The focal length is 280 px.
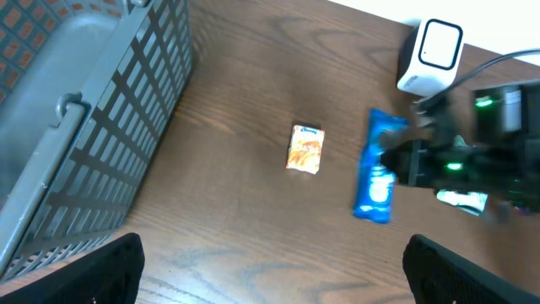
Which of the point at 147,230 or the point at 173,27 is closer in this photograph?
the point at 173,27

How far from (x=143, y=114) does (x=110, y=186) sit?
0.287ft

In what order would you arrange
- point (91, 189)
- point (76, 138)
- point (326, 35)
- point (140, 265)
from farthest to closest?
point (326, 35) > point (91, 189) > point (76, 138) > point (140, 265)

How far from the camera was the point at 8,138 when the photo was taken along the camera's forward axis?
410mm

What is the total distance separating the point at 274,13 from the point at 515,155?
0.464 meters

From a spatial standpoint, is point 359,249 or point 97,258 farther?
point 359,249

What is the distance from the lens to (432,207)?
18.98 inches

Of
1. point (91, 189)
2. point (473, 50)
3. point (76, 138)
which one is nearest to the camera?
point (76, 138)

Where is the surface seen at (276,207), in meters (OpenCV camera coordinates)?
(0.007, 0.091, 0.452)

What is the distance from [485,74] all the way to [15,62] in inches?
33.70

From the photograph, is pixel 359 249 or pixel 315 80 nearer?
pixel 359 249

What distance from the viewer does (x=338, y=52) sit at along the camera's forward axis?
54.4cm

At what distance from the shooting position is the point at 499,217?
49.1 cm

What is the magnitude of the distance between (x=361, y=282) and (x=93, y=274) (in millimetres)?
446

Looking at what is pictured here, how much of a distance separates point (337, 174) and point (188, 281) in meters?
0.294

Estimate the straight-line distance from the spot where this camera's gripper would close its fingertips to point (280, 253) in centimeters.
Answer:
36.1

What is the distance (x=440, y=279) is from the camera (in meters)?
0.077

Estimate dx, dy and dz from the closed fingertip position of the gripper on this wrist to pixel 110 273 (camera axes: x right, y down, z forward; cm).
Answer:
(-4.7, 0.2, -1.5)

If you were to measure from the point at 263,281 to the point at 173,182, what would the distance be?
0.210 m

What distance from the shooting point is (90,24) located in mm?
471

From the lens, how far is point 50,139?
0.593 feet

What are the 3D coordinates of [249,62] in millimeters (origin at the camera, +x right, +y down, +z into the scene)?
(-42, -170, 516)

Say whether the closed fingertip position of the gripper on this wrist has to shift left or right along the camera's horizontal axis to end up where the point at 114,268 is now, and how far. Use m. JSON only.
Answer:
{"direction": "left", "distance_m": 0.047}

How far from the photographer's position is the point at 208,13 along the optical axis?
0.533 m

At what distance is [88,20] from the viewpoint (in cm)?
46.9

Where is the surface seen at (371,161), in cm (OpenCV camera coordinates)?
(16.5, 1.6, 45.3)

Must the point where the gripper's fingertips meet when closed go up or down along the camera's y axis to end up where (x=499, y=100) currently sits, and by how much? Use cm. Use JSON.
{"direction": "up", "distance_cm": 8.5}
